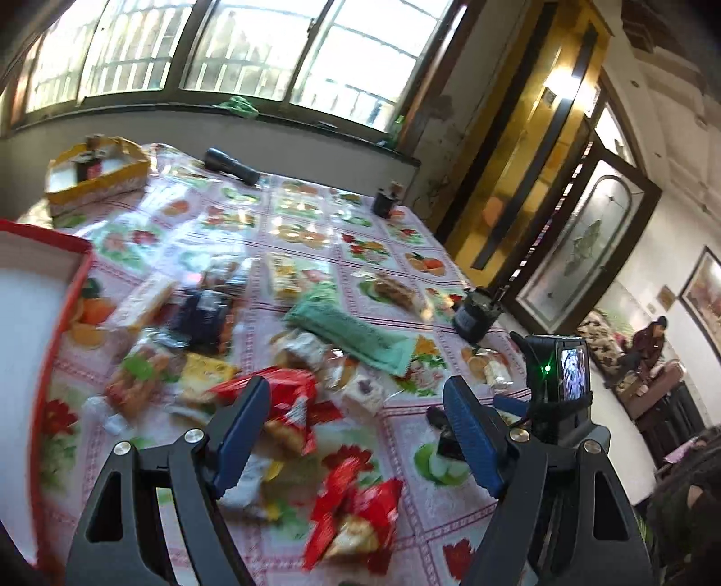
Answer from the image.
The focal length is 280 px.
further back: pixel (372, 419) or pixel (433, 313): pixel (433, 313)
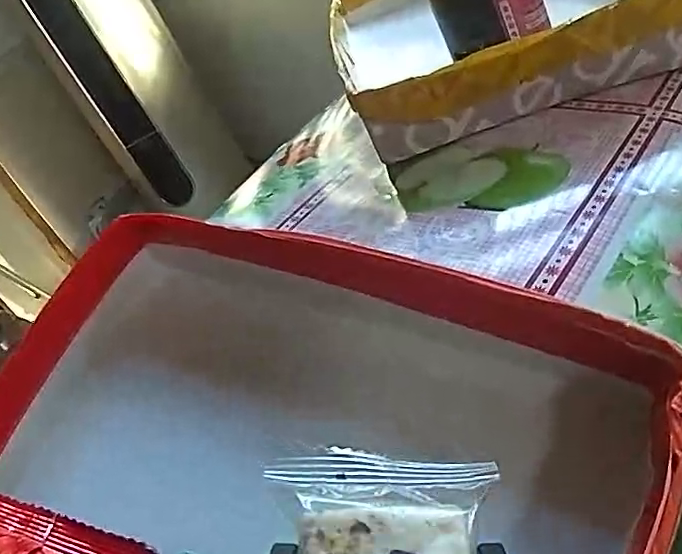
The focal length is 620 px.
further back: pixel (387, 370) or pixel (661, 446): pixel (387, 370)
